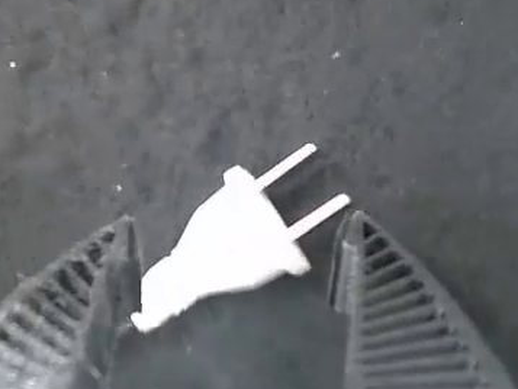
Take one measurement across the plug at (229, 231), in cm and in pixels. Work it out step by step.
Physical size ≈ 2.3 cm
Edges: (215, 192), (251, 290)
Size in pixels = √((251 - 215)² + (290 - 192)²) = 104 px
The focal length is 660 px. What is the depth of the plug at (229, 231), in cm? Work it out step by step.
Distance from the camera = focal length × physical size / size in pixels = 660 × 2.3 / 104 = 14.6 cm
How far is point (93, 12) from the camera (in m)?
0.168
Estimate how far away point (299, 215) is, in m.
0.141
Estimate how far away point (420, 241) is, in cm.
13.2
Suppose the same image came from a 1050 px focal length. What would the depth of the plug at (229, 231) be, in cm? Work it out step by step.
Distance from the camera = focal length × physical size / size in pixels = 1050 × 2.3 / 104 = 23.2 cm
